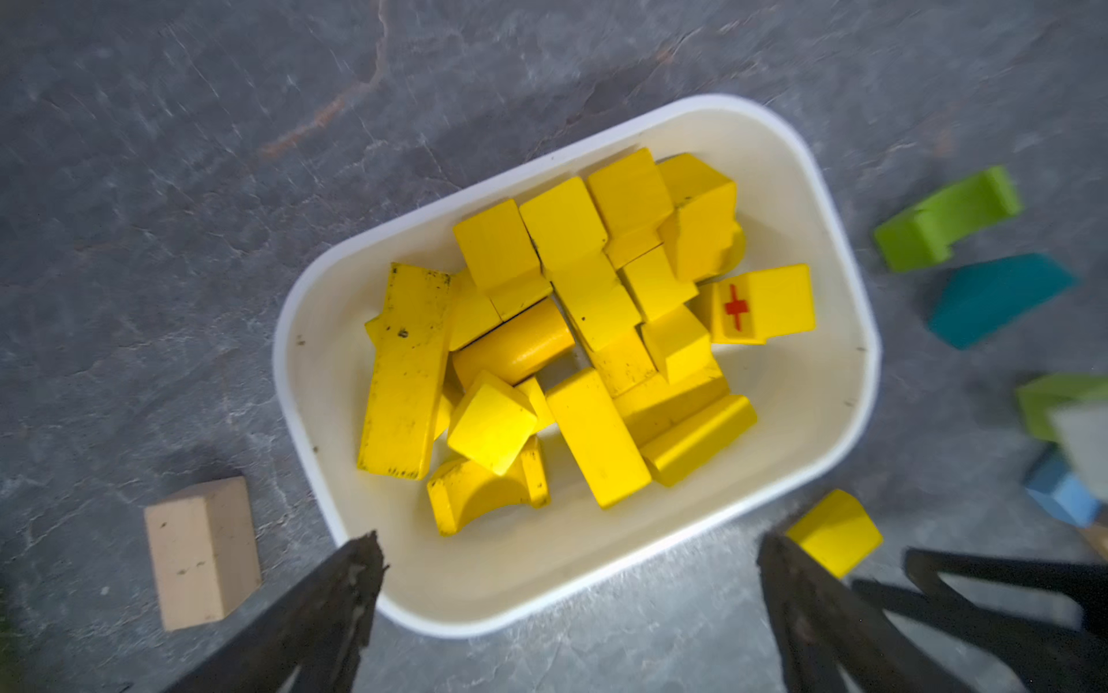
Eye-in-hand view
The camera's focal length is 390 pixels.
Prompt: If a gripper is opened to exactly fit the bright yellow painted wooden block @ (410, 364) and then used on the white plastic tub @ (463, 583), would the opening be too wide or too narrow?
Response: Too narrow

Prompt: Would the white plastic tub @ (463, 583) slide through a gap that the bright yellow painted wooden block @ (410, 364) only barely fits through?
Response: No

